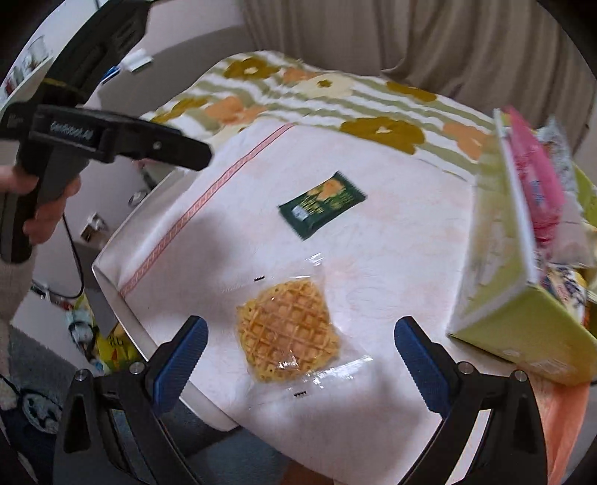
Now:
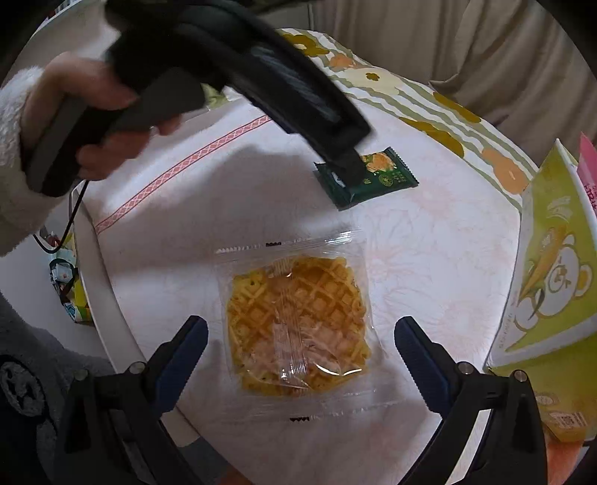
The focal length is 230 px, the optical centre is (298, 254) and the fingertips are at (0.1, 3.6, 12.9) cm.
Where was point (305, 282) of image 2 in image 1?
[284, 301]
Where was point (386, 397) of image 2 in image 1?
[358, 368]
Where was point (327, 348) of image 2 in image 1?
[305, 341]
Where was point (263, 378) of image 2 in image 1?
[270, 370]
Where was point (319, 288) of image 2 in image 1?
[293, 303]
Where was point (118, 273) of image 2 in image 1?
[152, 324]
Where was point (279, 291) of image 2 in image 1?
[268, 311]
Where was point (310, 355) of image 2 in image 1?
[295, 348]
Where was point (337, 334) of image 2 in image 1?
[310, 332]
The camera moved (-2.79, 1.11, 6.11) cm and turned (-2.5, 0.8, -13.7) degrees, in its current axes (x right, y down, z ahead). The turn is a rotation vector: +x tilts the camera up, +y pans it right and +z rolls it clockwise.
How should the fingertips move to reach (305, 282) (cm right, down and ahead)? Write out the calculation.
Match in image 1: (284, 301)
Lens distortion: small
Corrected for the turn = (284, 301) rotated by (2.5, -0.8, 13.7) degrees = (271, 286)
Disparity in x = 271 - 305 = -34 px
Pixels from centre = 271 - 298 = -27 px
Depth = (focal length · move right - pixels from centre · move ahead) / disparity = (230 · (-2.79) - (-27) · 6.11) / (-34) = (-641.7 - (-164.97)) / (-34) = -476.73 / (-34) = 14.0 cm
Right of the camera = (x - centre x) · depth / focal length = (305 - 298) · 14.0 / 230 = 0.4 cm
Down from the camera = (y - centre y) · depth / focal length = (282 - 254) · 14.0 / 230 = 1.7 cm
From the fingertips = (right, down, depth) - fingertips = (0.4, 1.7, 14.0) - (0.1, 3.6, 12.9) = (0.3, -1.9, 1.1) cm
Is that point where the fingertips would close? no
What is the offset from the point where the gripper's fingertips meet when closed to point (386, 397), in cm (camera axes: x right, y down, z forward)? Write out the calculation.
Match in image 1: (358, 368)
Lens distortion: too large to triangulate
Depth by eye ≈ 11.2 cm
Right of the camera ≈ 5.3 cm
Down from the camera ≈ 8.6 cm
From the fingertips = (right, down, depth) - fingertips = (5.3, 8.6, 11.2) - (0.1, 3.6, 12.9) = (5.2, 5.0, -1.7) cm
Is that point where the fingertips would close? no
